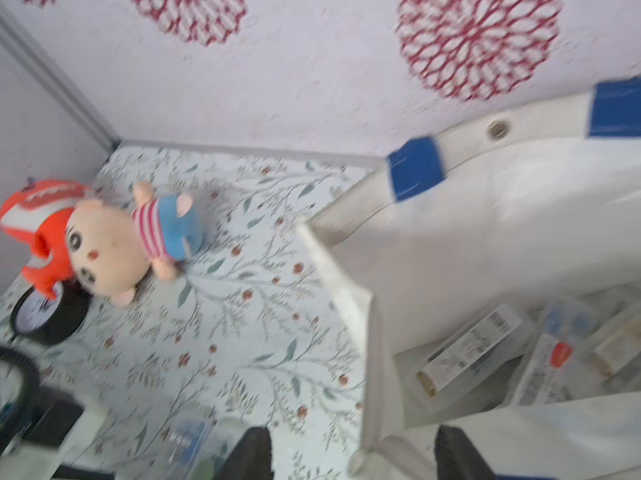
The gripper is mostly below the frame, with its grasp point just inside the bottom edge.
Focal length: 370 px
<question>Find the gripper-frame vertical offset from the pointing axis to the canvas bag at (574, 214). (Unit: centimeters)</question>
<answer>Down by 3.2 cm.</answer>
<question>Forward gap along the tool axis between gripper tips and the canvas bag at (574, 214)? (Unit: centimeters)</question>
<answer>Approx. 22.1 cm.</answer>
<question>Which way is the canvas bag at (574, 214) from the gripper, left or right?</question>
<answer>Right.</answer>
